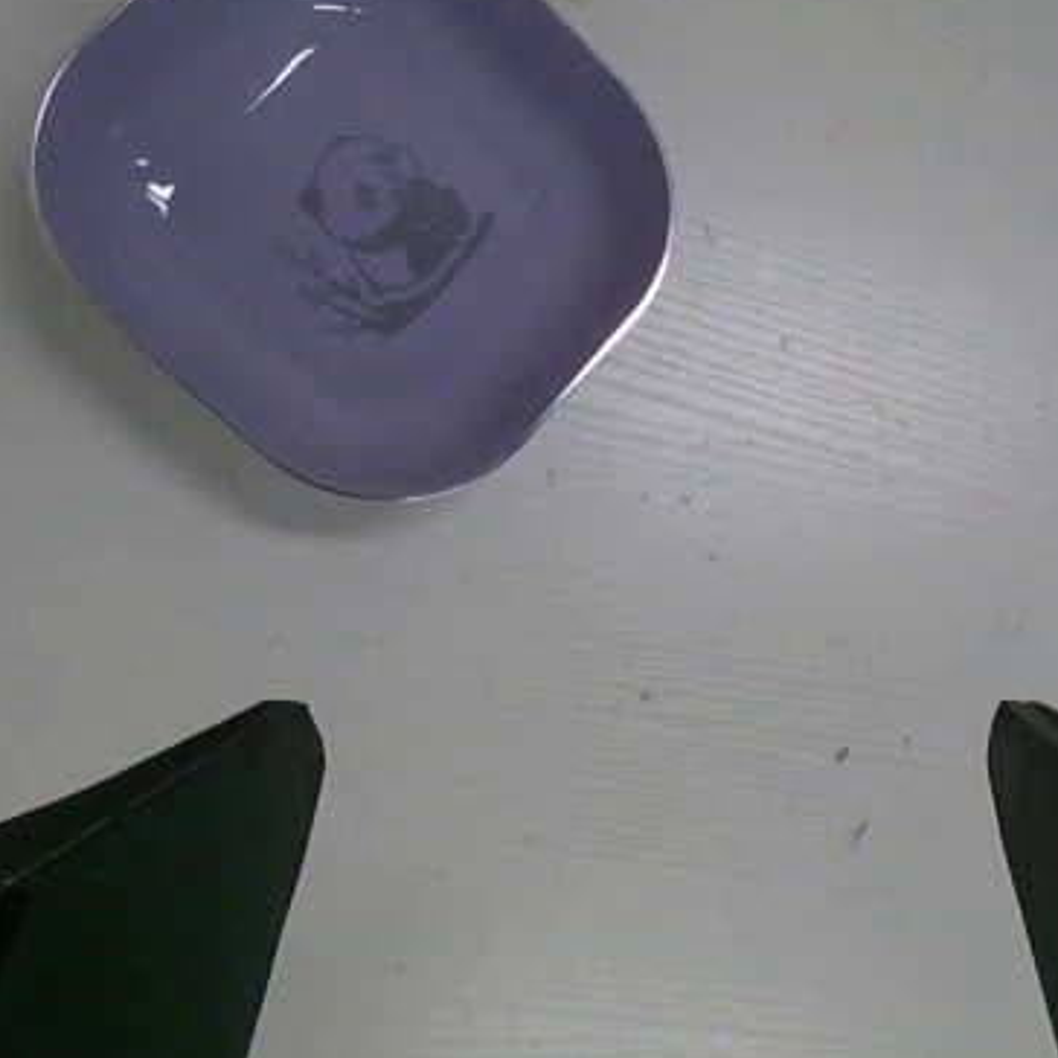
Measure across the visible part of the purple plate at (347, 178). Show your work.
Real size ≈ 14.1 cm
Edges: (172, 374), (542, 4)
Apparent size = √((542 − 172)² + (374 − 4)²) = 523 px
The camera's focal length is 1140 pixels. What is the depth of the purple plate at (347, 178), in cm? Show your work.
Depth = focal length × real size / apparent size = 1140 × 14.1 / 523 = 30.7 cm
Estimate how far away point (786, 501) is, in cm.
36.6
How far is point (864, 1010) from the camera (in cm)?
37.7
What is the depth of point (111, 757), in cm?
30.4
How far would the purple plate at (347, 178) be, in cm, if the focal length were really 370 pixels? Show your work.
Depth = focal length × real size / apparent size = 370 × 14.1 / 523 = 10.0 cm
